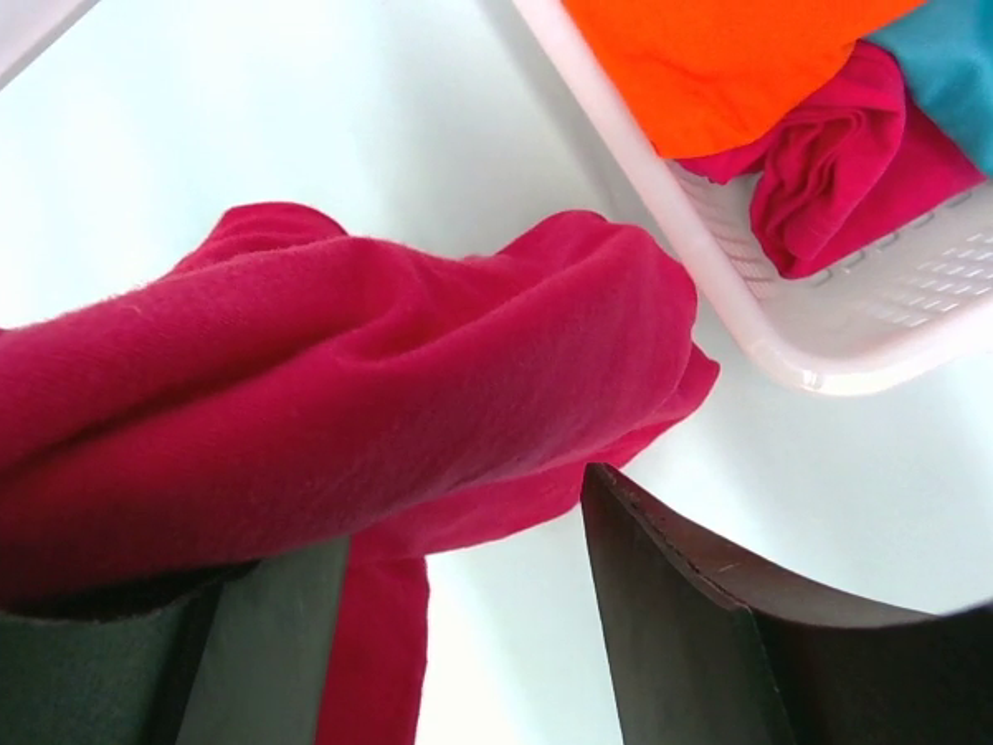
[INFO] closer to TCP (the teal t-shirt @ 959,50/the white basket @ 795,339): white basket
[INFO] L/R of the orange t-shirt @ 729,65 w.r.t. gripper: right
